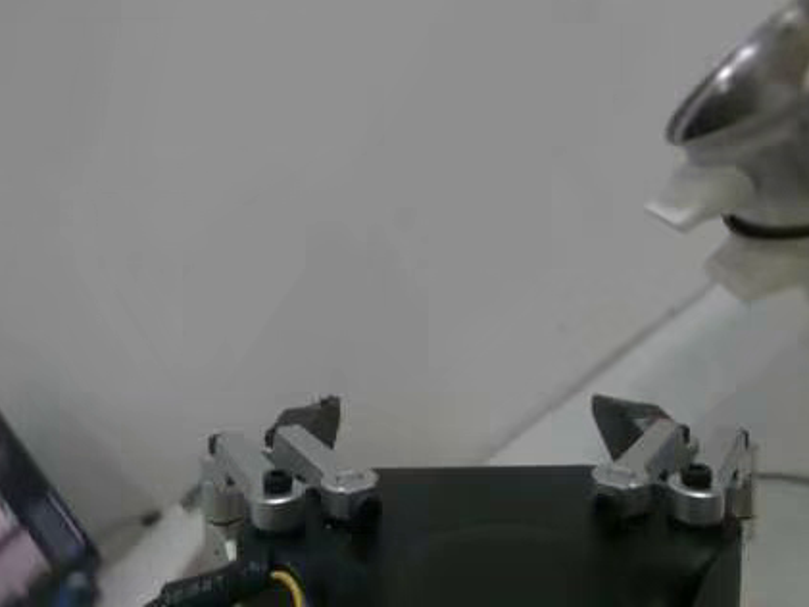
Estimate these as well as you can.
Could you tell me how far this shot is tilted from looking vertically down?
83°.

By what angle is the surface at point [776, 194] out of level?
87°.

